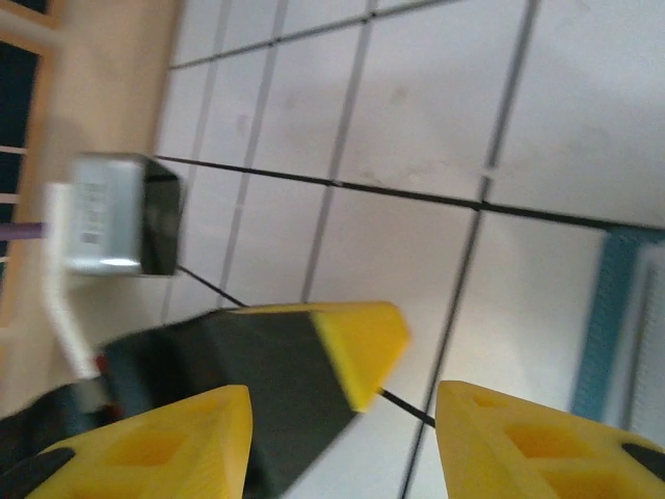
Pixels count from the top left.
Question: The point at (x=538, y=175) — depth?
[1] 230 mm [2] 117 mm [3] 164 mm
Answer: [3]

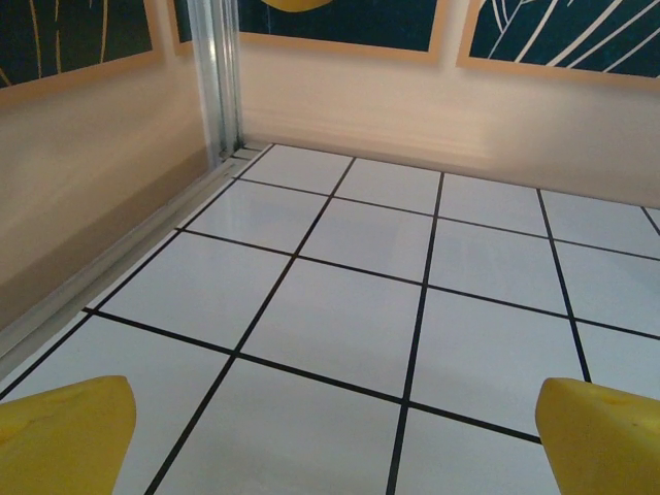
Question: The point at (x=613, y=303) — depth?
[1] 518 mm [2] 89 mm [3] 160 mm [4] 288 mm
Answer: [4]

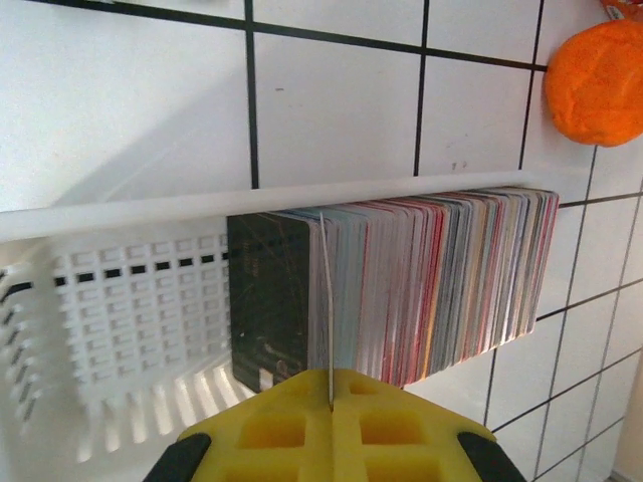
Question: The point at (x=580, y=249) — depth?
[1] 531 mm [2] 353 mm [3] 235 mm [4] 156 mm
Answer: [2]

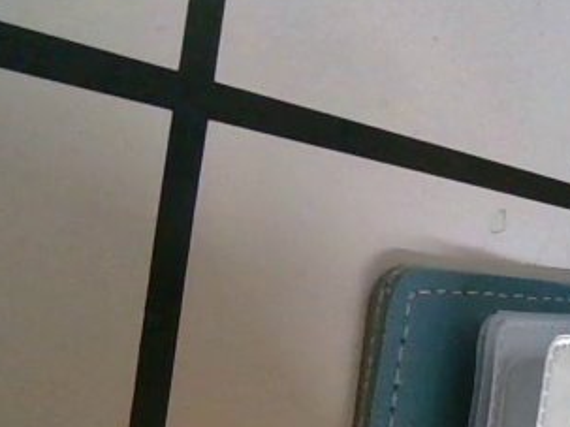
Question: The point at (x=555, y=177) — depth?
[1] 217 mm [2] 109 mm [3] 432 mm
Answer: [2]

